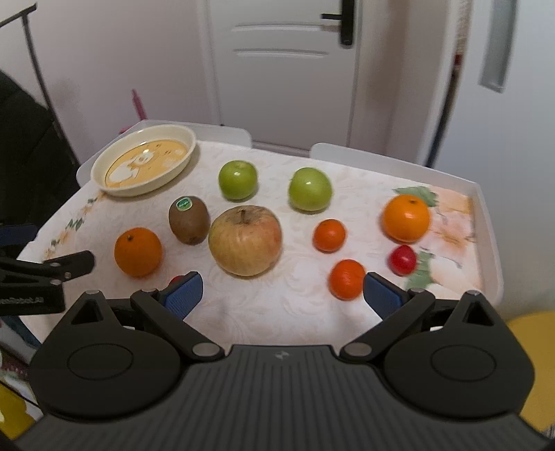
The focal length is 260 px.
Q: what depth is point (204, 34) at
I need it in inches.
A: The depth is 43.2 inches.
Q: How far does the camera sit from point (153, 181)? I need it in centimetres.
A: 33.7 centimetres from the camera.
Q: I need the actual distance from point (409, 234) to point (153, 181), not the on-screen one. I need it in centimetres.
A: 34.3 centimetres
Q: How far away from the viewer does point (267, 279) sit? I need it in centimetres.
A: That's 26.4 centimetres.
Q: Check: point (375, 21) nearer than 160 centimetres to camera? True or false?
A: True
